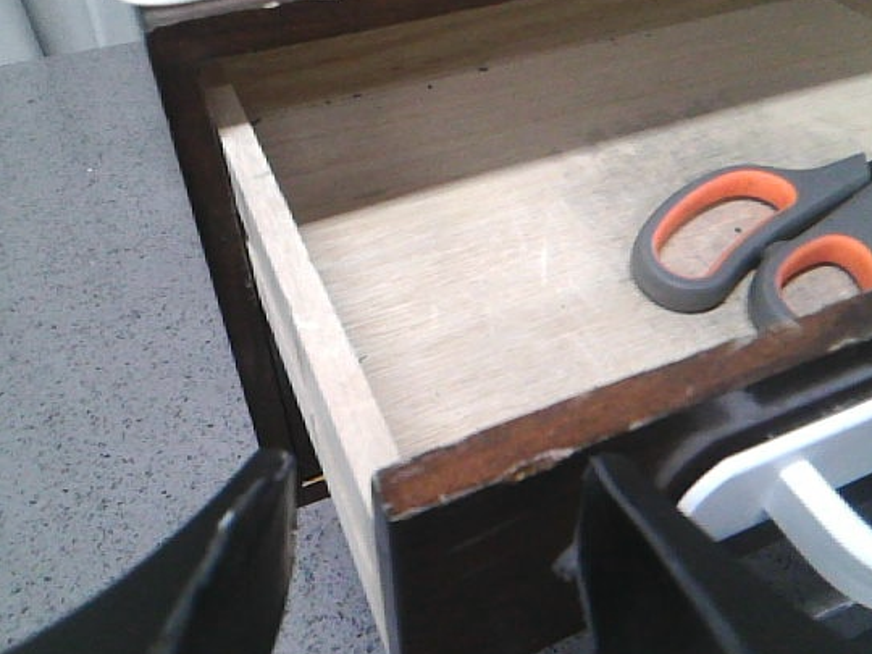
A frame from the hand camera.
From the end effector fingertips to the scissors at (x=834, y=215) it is 201 millimeters.
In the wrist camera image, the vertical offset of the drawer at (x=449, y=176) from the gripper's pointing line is 8 millimeters up.
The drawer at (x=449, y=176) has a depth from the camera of 281 millimeters.
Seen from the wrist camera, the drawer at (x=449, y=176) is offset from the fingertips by 7 millimeters right.
